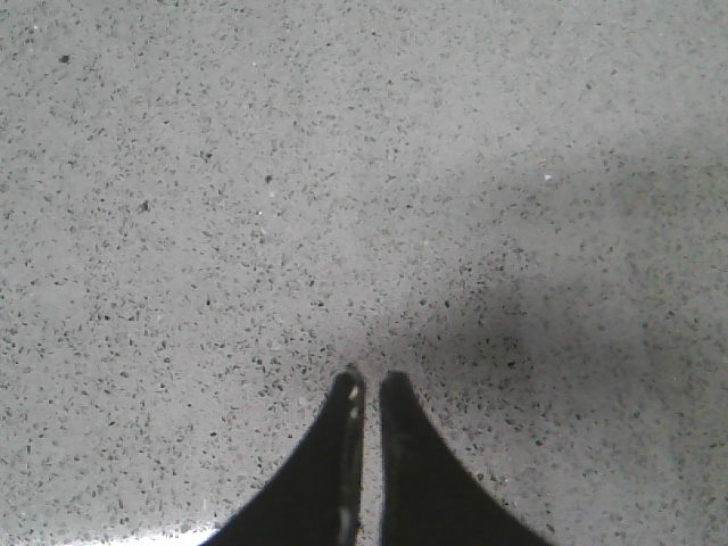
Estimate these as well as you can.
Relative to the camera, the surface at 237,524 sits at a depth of 2.6 inches.
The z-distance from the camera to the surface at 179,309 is 10.3 inches.
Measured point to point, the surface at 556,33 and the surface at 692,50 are 2.9 inches apart.
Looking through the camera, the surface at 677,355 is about 10.3 inches away.
